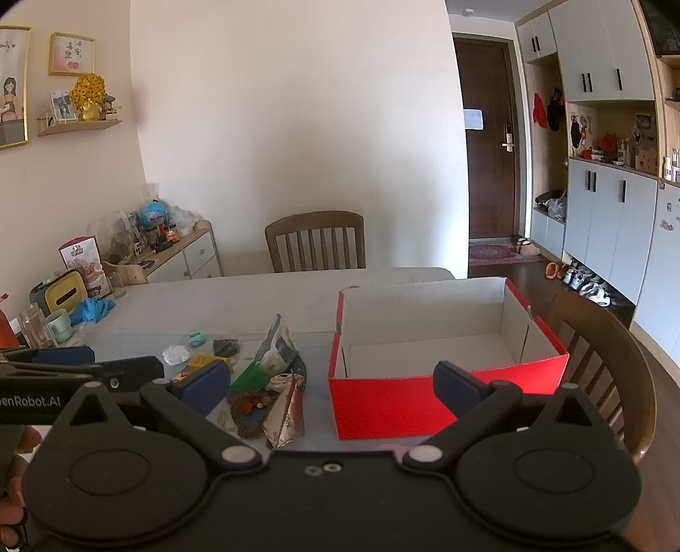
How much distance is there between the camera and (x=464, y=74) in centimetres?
228.5

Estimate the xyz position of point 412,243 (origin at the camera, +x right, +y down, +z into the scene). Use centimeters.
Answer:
(38.1, -22.7, 149.2)

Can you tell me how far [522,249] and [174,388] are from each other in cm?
310.5

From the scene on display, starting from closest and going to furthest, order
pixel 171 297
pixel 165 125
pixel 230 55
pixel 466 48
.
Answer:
1. pixel 171 297
2. pixel 230 55
3. pixel 165 125
4. pixel 466 48

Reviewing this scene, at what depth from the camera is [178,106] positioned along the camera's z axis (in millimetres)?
1252

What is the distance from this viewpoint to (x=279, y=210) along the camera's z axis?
1.471 metres

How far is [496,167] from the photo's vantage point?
265.3cm

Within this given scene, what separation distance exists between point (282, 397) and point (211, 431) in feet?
1.056

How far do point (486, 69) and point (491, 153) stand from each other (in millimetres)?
881

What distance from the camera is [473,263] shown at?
2.547 meters

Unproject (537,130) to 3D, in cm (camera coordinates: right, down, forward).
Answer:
(192.5, -151.3, 225.4)

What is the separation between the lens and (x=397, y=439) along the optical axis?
1.161ft

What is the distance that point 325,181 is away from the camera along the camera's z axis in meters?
1.395

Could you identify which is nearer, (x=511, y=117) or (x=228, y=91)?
(x=228, y=91)

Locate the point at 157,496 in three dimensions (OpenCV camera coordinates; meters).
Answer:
(-0.030, 0.035, 0.039)

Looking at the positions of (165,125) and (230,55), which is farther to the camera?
(165,125)

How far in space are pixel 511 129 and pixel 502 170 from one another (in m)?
0.454

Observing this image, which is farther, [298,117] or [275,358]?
[298,117]

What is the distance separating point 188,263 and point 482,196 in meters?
2.723

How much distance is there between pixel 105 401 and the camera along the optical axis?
6.5 centimetres

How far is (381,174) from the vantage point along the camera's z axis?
1.357m

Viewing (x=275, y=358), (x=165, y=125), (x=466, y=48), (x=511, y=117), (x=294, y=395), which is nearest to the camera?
(x=294, y=395)

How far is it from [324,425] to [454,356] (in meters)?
0.232
